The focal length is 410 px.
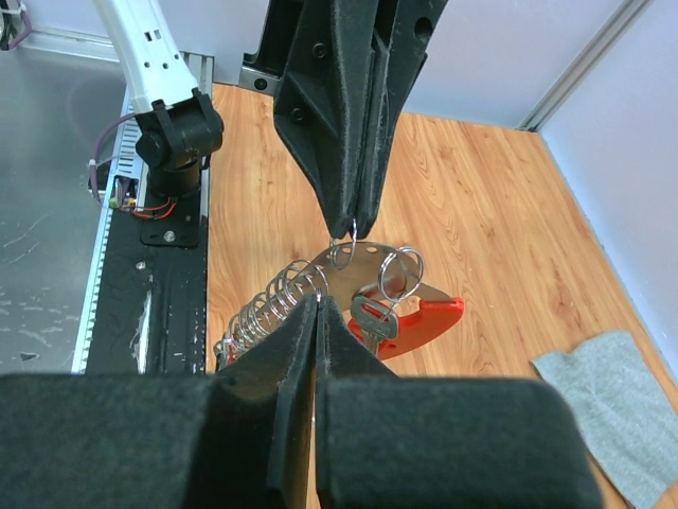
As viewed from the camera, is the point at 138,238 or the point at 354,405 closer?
the point at 354,405

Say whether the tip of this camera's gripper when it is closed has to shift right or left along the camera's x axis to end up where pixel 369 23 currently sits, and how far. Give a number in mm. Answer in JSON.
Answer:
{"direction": "right", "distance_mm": 18}

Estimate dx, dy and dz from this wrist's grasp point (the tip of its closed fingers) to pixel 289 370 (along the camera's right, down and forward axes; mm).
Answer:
(-3, 4, -68)

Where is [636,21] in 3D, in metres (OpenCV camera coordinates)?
(0.551, -0.422, 0.749)

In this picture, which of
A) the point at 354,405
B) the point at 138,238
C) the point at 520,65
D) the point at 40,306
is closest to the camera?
the point at 354,405

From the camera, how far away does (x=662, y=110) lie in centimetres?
70.0

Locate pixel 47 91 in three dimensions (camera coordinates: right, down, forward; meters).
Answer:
(-0.422, -0.234, 0.596)

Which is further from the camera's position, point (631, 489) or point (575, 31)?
point (575, 31)

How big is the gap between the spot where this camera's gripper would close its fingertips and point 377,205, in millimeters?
43

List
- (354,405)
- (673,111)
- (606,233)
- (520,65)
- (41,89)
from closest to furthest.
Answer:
(354,405), (41,89), (673,111), (606,233), (520,65)

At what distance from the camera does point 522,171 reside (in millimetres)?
832

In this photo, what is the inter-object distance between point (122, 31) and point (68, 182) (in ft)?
0.74

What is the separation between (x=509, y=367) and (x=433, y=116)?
578mm

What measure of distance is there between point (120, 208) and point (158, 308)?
0.15 m

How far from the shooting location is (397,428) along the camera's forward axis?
0.03 metres

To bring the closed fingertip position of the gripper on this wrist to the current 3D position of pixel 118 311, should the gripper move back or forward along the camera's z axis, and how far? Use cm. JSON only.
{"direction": "forward", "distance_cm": 30.7}

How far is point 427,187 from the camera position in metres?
0.72

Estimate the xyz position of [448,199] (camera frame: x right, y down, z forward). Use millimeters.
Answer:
(197, -91, 721)

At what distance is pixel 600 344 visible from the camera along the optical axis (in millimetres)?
603

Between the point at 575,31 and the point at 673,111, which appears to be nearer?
the point at 673,111

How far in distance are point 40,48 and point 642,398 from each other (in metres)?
1.04

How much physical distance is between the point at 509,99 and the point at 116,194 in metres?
0.81

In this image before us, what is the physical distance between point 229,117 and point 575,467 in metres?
0.71

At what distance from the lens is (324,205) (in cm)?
16.2

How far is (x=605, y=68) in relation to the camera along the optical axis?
31.53 inches

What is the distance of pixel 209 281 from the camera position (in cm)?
50.9

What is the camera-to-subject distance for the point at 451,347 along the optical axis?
0.56m
